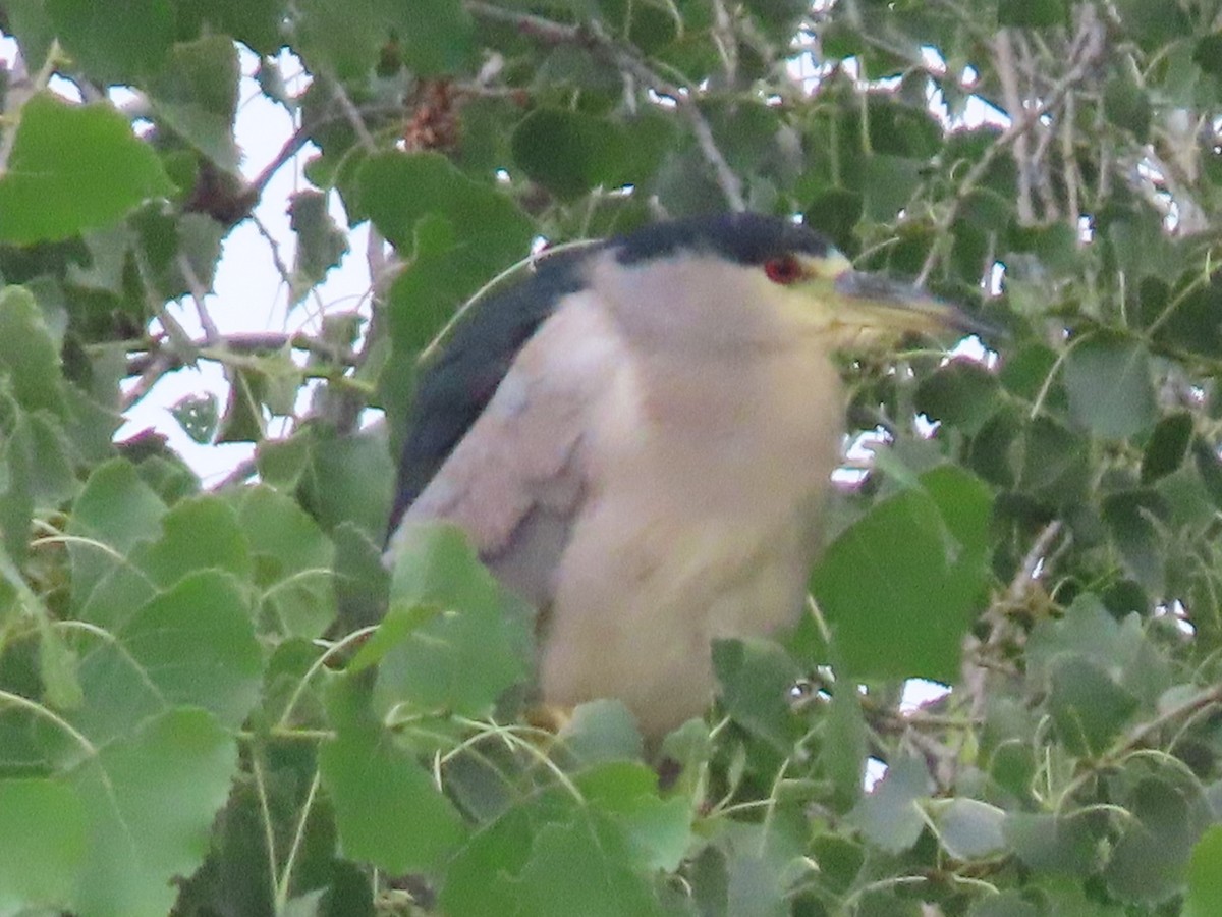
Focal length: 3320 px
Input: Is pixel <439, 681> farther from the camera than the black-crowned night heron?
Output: no
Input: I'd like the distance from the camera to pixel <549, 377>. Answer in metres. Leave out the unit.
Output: 1.55
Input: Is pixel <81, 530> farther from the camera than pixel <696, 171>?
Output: no
